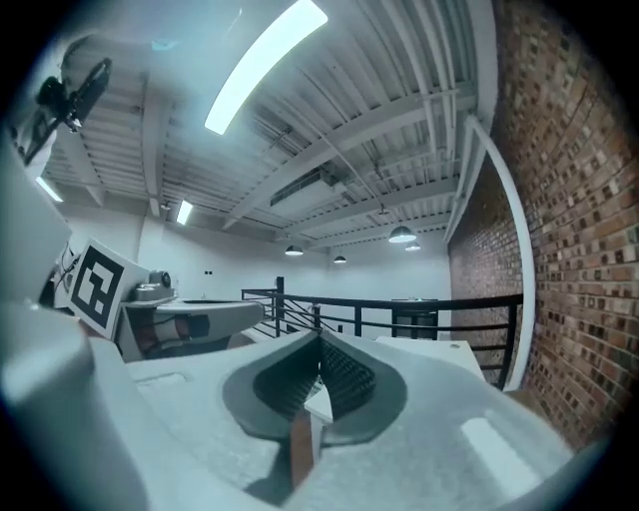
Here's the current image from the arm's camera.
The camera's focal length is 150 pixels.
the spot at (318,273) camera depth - 24.1ft.
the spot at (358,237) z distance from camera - 17.9ft.
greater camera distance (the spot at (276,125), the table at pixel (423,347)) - The spot at (276,125).
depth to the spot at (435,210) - 11.9ft.
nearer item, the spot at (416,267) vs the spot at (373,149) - The spot at (373,149).
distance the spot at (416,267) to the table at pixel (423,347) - 18.4ft.
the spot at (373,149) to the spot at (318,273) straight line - 19.9ft.
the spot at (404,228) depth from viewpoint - 8.0ft.
